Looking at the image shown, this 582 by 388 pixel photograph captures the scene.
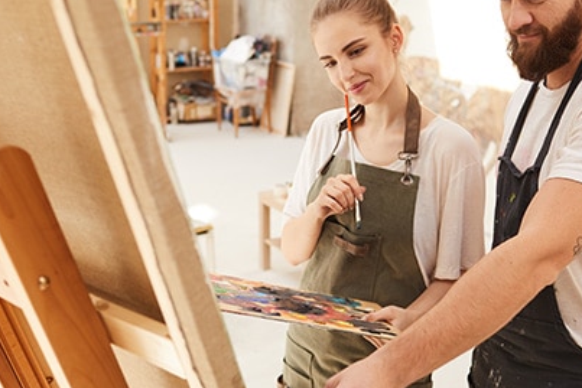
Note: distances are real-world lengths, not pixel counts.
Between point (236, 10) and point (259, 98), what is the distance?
154 cm

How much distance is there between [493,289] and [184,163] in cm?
603

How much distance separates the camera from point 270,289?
1342 mm

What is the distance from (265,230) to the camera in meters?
4.53

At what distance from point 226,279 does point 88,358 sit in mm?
592

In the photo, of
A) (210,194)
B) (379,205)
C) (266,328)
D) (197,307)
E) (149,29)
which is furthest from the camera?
(149,29)

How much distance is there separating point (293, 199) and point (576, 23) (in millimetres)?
757

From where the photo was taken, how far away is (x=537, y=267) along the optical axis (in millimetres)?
1110

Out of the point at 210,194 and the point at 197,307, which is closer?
the point at 197,307

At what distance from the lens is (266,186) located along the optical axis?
6.24 metres

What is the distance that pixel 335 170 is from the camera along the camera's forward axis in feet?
5.55

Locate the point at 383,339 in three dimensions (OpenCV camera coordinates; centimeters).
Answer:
(16, 26, 129)

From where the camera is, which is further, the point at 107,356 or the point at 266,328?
the point at 266,328

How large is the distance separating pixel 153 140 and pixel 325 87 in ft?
25.0

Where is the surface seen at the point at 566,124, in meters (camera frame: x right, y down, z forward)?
(0.50, -0.13, 1.33)

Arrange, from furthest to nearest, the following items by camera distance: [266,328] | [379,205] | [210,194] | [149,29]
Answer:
[149,29], [210,194], [266,328], [379,205]

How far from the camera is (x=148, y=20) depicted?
860 cm

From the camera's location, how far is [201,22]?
8915 mm

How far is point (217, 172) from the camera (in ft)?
22.0

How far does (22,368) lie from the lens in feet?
3.70

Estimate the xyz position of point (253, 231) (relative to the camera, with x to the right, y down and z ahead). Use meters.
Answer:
(-0.27, 0.27, 5.19)

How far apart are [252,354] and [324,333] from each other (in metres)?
1.99

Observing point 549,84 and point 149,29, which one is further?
point 149,29
